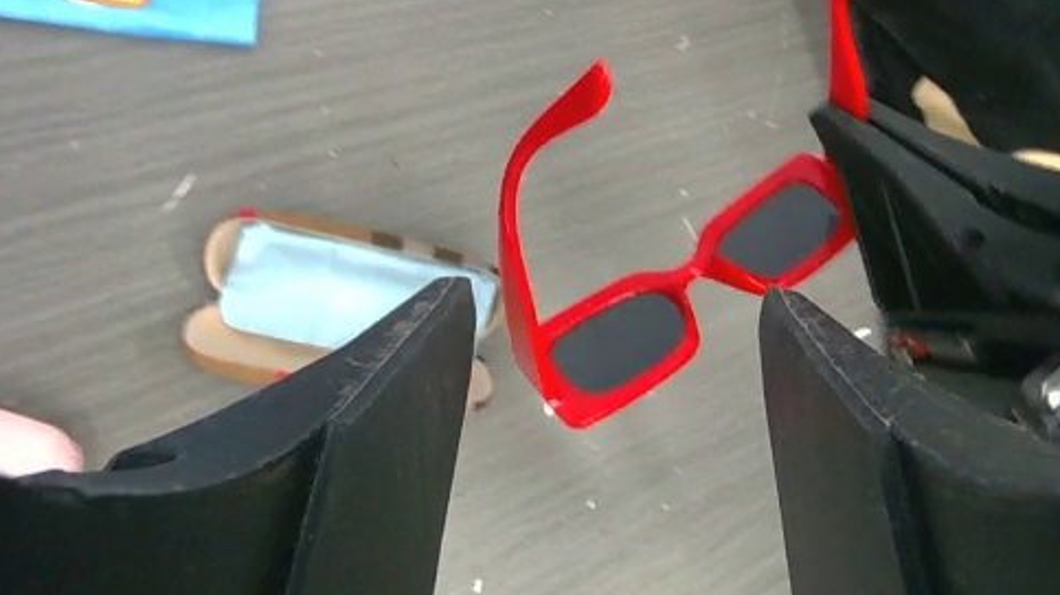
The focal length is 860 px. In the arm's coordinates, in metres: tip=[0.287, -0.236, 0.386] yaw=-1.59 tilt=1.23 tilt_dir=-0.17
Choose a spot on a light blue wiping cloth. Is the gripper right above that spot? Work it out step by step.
Light blue wiping cloth: pixel (314, 290)
Going straight down, the gripper lands at: (348, 420)
Error right in the picture ≈ -0.027 m
Error up in the picture ≈ 0.064 m
Picture right, in the arm's axes = (cos(yaw), sin(yaw)) = (cos(-1.59), sin(-1.59)) = (-0.019, -1.000)
Picture up, in the arm's axes = (-sin(yaw), cos(yaw)) = (1.000, -0.019)
Move = error right × picture right + error up × picture up = -0.027 × (-0.019, -1.000) + 0.064 × (1.000, -0.019) = (0.065, 0.026) m
New position = tip + move = (0.287, -0.236) + (0.065, 0.026) = (0.352, -0.210) m
Length of the move = √(0.065² + 0.026²) = 0.070 m
Lined up (within 0.02 m)? 0.070 ≥ 0.02, so no
